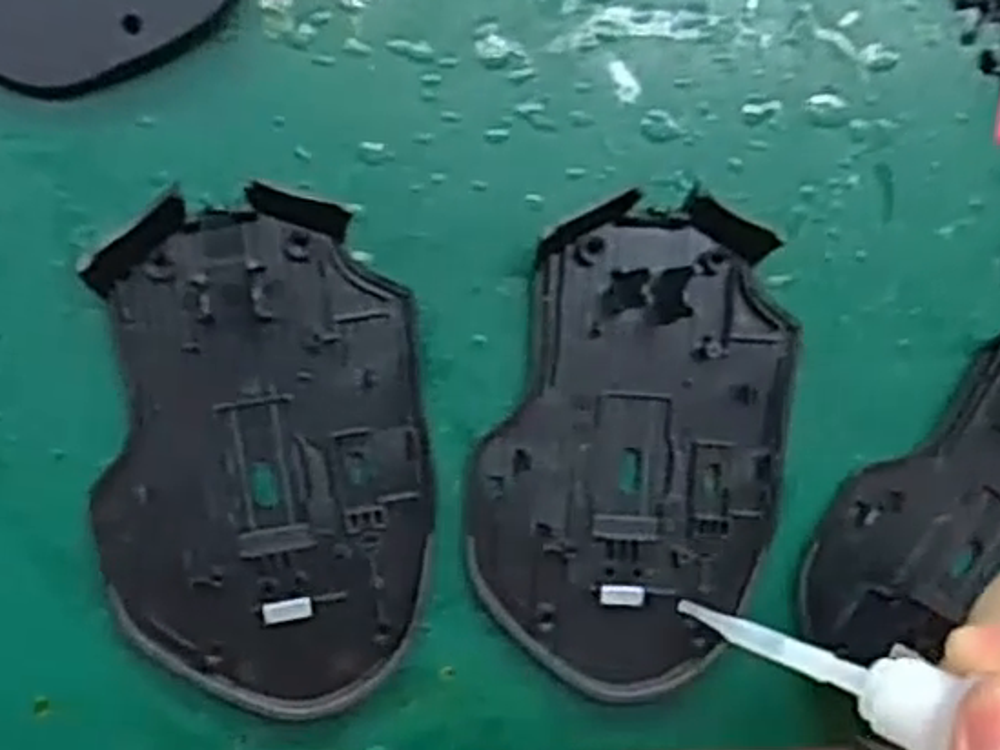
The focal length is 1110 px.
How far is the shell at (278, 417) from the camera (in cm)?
24.9
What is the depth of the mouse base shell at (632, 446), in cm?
26.3
